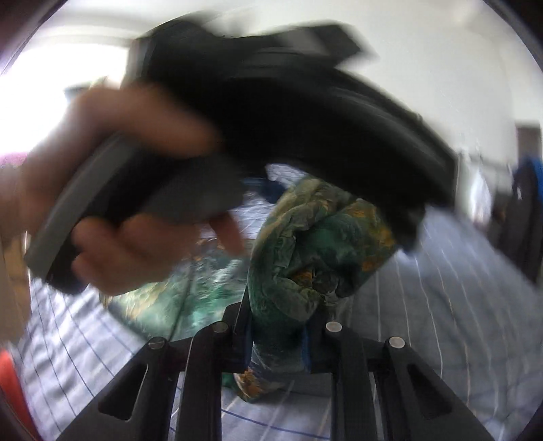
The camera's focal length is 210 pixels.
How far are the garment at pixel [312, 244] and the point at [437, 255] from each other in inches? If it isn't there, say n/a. Around 22.0 inches
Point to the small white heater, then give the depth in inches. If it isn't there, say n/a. n/a
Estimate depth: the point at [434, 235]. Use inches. Around 22.0 inches
